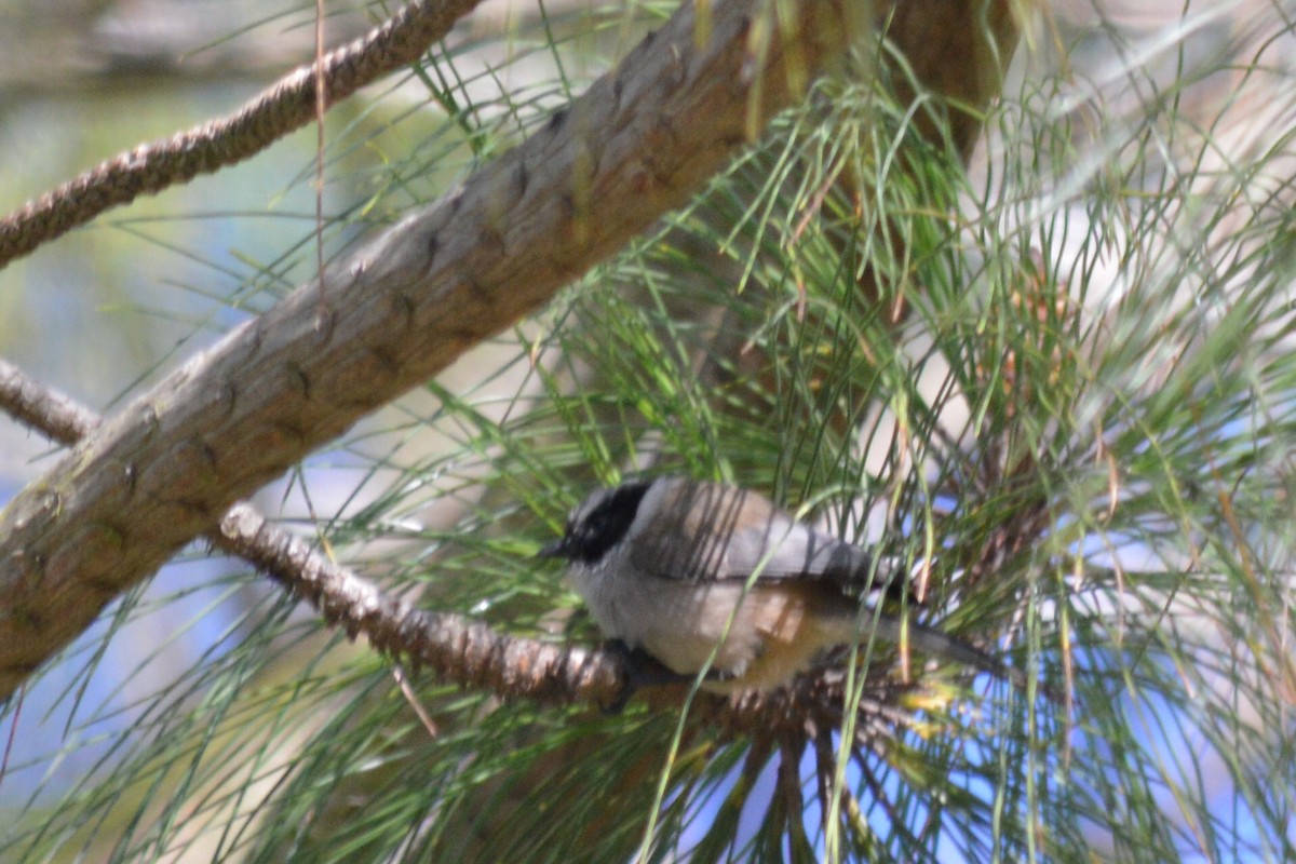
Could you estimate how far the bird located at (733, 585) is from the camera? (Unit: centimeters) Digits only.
52.0

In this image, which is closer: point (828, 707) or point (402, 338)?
point (402, 338)

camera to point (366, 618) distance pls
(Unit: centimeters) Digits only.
41.8

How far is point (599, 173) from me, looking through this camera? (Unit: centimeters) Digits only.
36.8

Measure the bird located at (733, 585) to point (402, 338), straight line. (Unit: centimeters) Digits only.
16.4

